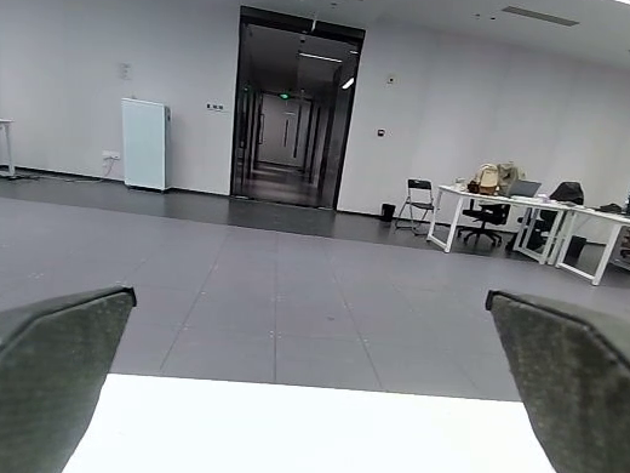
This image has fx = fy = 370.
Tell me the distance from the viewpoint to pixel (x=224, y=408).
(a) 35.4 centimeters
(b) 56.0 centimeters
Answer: (a) 35.4 centimeters
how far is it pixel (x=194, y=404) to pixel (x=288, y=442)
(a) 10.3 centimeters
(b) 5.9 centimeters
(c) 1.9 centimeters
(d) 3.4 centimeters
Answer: (a) 10.3 centimeters
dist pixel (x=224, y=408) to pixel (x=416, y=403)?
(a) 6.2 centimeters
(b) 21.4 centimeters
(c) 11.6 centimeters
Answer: (b) 21.4 centimeters
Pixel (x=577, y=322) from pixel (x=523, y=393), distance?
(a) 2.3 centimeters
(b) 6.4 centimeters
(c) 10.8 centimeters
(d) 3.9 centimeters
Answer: (a) 2.3 centimeters
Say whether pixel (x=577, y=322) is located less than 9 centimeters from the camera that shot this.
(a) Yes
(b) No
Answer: (a) Yes
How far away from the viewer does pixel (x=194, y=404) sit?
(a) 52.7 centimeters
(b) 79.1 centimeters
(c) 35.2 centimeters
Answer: (c) 35.2 centimeters
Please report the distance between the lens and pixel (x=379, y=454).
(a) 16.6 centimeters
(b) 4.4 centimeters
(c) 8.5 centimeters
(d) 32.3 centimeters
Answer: (d) 32.3 centimeters
